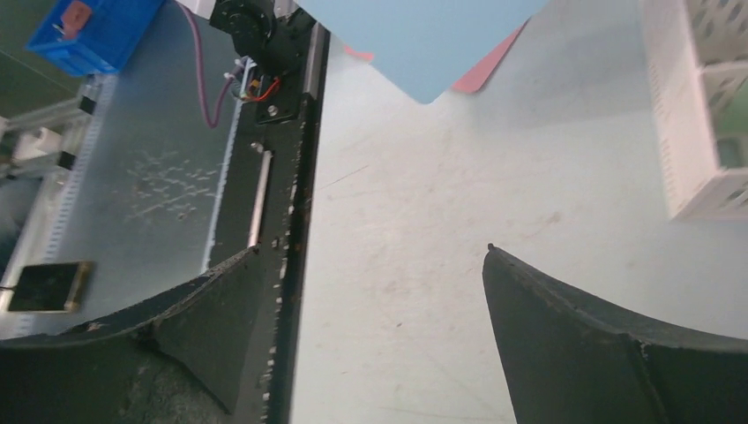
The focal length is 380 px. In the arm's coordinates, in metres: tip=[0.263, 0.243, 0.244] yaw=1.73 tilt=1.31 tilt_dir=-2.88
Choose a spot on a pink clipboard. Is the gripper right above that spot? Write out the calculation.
Pink clipboard: pixel (471, 83)
Going straight down, the gripper lands at: (466, 321)
Error right in the picture ≈ 0.031 m
Error up in the picture ≈ 0.262 m
Picture right, in the arm's axes = (cos(yaw), sin(yaw)) = (cos(1.73), sin(1.73)) = (-0.159, 0.987)
Picture up, in the arm's axes = (-sin(yaw), cos(yaw)) = (-0.987, -0.159)
Move = error right × picture right + error up × picture up = 0.031 × (-0.159, 0.987) + 0.262 × (-0.987, -0.159) = (-0.264, -0.011) m
Target = tip + move = (0.263, 0.243) + (-0.264, -0.011) = (-0.001, 0.232) m
Length of the move = √((-0.264)² + (-0.011)²) = 0.264 m
Lined up (within 0.02 m)? 0.264 ≥ 0.02, so no
